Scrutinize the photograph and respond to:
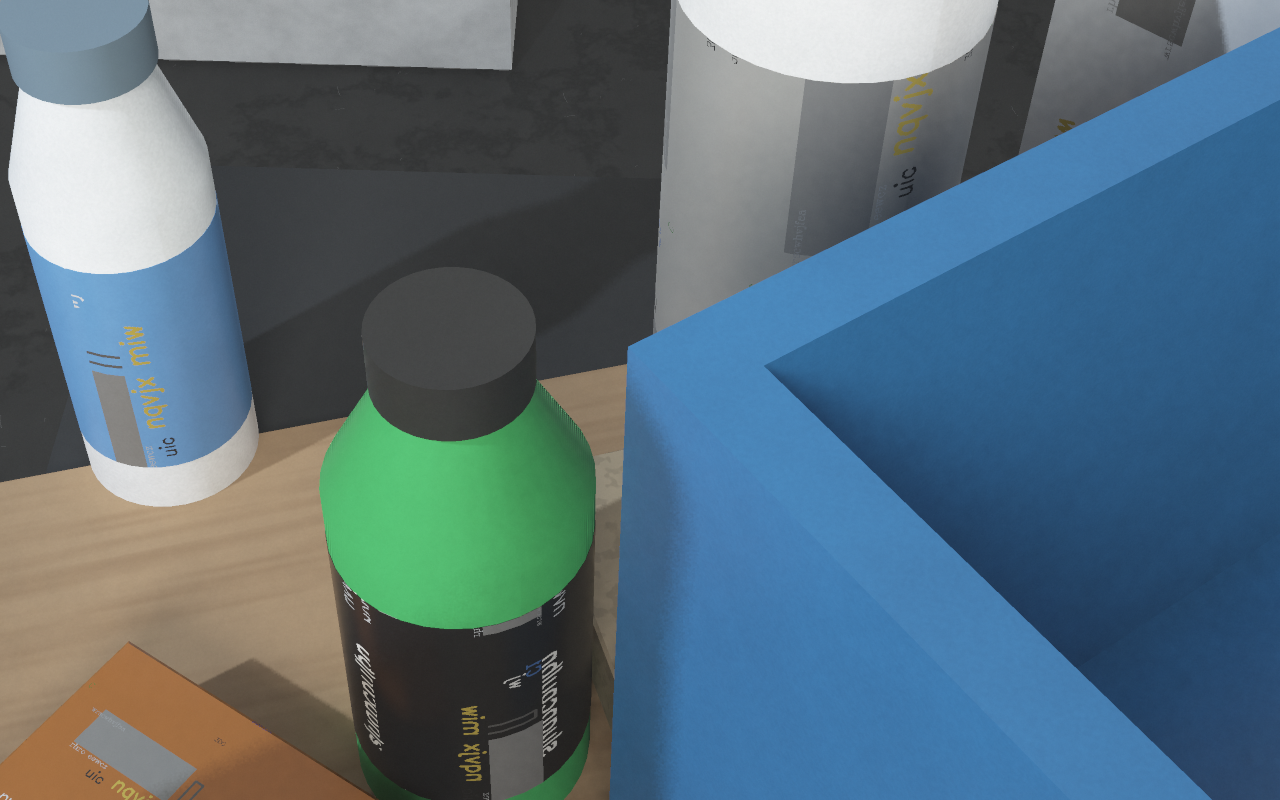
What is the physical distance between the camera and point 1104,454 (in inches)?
13.86

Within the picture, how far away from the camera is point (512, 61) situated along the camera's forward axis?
1.71m

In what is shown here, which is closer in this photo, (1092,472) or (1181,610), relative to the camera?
(1092,472)

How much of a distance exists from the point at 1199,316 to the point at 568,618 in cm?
13.2

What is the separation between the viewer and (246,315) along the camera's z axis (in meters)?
0.50

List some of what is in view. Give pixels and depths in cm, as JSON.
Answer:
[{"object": "bottle", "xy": [127, 251], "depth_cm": 39.0}]

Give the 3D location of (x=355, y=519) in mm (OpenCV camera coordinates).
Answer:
(-51, 22, 328)

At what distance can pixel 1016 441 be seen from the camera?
323mm

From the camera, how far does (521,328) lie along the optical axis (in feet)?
1.03

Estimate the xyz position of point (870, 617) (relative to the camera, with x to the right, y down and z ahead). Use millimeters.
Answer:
(29, 28, 231)

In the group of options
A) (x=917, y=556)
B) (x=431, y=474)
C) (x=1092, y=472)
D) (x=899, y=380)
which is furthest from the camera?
(x=1092, y=472)

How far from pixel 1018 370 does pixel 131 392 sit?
215 mm

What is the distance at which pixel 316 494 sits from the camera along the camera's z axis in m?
0.46

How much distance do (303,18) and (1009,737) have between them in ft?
5.03

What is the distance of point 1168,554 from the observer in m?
0.41

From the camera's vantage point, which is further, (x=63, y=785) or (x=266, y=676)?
(x=266, y=676)

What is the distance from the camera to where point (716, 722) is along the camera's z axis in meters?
0.29

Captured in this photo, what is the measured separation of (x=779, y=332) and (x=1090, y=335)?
0.08 meters
